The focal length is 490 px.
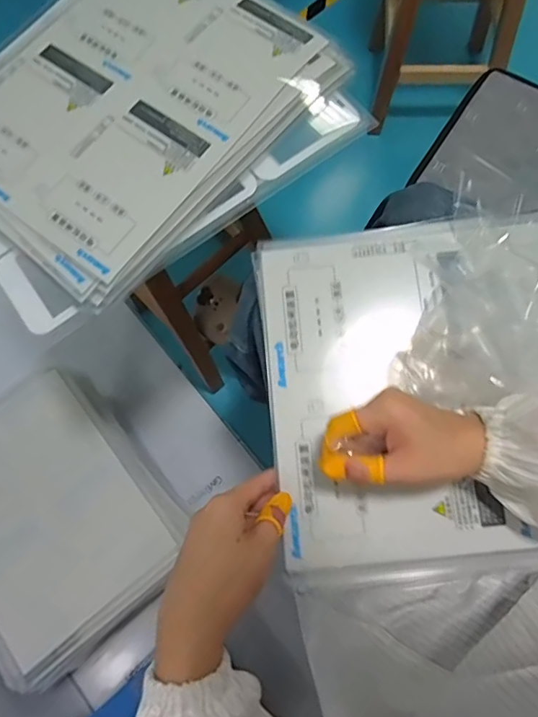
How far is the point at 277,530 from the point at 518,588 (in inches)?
7.90

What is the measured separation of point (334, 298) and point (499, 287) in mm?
149

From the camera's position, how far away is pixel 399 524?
40.1cm

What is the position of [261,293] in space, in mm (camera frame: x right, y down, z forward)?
(-6, -61, 455)

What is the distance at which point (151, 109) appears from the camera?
52.3 centimetres

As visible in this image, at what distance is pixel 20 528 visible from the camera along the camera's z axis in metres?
0.852

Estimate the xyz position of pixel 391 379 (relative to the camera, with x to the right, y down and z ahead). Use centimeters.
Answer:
(10.7, 1.8, 42.4)

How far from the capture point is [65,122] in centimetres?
52.5

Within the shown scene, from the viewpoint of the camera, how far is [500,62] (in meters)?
1.038

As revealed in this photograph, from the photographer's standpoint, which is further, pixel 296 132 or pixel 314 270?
pixel 296 132

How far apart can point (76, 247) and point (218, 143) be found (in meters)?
0.178

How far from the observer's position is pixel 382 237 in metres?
0.450

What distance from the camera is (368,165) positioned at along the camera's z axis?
133.4 centimetres

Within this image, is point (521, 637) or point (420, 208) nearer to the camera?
point (521, 637)

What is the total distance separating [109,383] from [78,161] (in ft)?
1.996

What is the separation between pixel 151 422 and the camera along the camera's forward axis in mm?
1065

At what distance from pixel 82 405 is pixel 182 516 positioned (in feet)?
0.856

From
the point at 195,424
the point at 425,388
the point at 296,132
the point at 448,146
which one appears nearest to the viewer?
the point at 425,388

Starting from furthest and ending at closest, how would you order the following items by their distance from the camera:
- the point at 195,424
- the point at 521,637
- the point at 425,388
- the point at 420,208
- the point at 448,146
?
1. the point at 195,424
2. the point at 448,146
3. the point at 420,208
4. the point at 425,388
5. the point at 521,637

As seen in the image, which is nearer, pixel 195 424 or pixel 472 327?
pixel 472 327

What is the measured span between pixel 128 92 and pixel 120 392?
654 millimetres

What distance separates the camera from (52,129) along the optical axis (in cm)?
52.5

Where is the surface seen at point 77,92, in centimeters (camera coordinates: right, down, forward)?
(-20.7, -29.0, 53.6)
